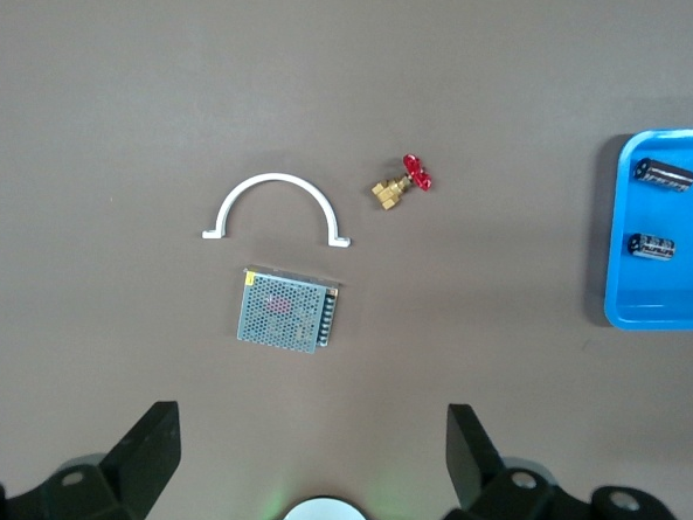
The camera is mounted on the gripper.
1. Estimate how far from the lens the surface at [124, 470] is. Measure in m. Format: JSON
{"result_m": 0.115}
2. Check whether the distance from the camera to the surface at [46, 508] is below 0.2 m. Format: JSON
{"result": true}
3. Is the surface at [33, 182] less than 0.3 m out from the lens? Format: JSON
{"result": false}
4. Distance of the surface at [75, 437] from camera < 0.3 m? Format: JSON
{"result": false}
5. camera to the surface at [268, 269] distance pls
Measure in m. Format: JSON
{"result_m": 0.642}
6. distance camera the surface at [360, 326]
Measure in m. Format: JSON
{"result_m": 0.657}
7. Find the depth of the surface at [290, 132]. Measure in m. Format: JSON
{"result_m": 0.604}
